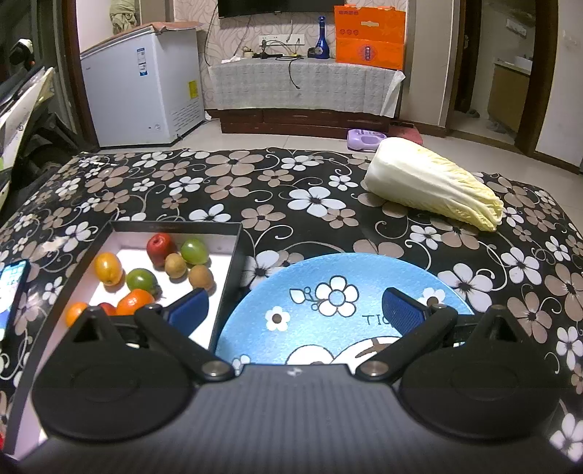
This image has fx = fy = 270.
(1) Camera distance of the blue plate at (x=350, y=277), in centimeters?
Solution: 24.0
(2) Camera-to-surface at (x=487, y=195) range, in centimeters?
Solution: 29.3
(3) Of the two, the surface at (x=417, y=76) and the surface at (x=237, y=318), which one is farther back?
Solution: surface at (x=417, y=76)
(4) Work out how far the surface at (x=504, y=85) is from the camera's viewpoint. (in centimeters)
Solution: 207.2
(5) Checking: how far is the surface at (x=356, y=89) from my camera right now, in centimeters?
Solution: 146.9
(6) depth from camera for the surface at (x=310, y=226)
(in centimeters)
Solution: 32.4
(7) What's the camera's distance to the surface at (x=86, y=178), in centimeters?
Solution: 45.5
(8) Estimate the distance that separates the blue plate at (x=350, y=277) and the surface at (x=417, y=76). (in centimeters)
Solution: 199.8
